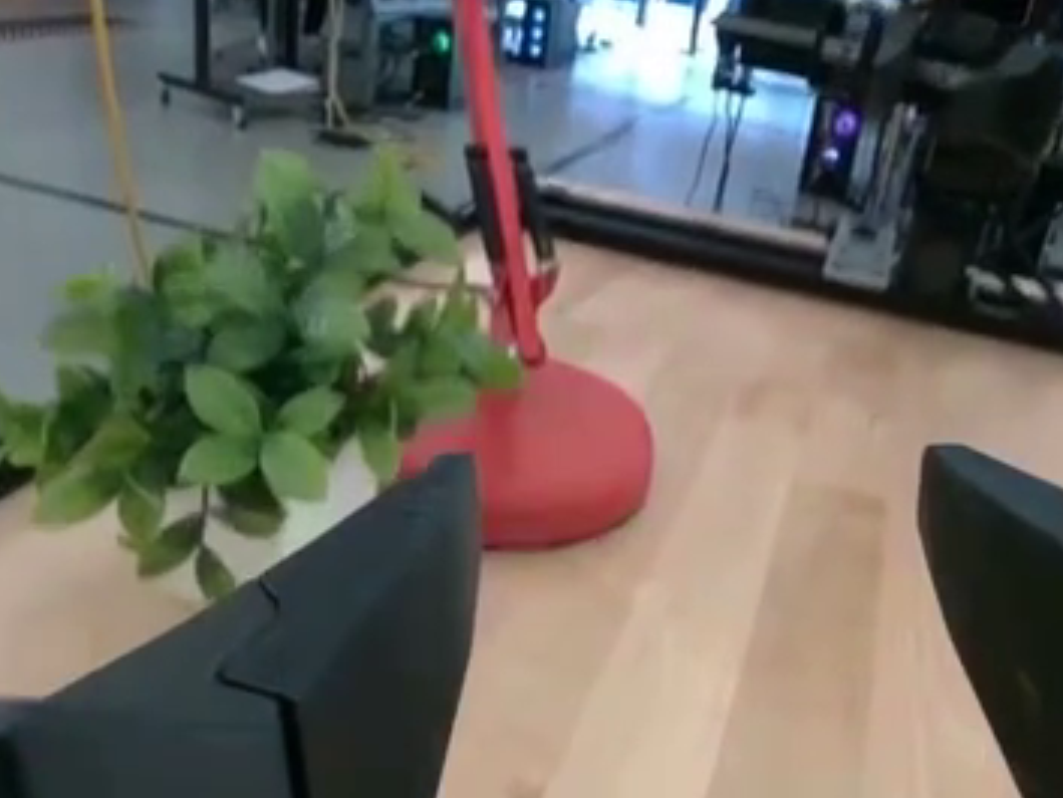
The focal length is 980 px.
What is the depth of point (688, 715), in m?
0.337
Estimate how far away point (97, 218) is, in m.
3.092
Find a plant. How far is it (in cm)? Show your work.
Position in the image: (245, 362)
Endpoints: (34, 515), (451, 229)
Size in pixels = √((451 − 34)² + (515 − 229)²) = 506 px
True size ≈ 14.4 cm
Distance from the camera = focal length × true size ÷ size in pixels = 980 × 14.4 ÷ 506 = 27.9 cm
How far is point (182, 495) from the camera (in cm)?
29.5
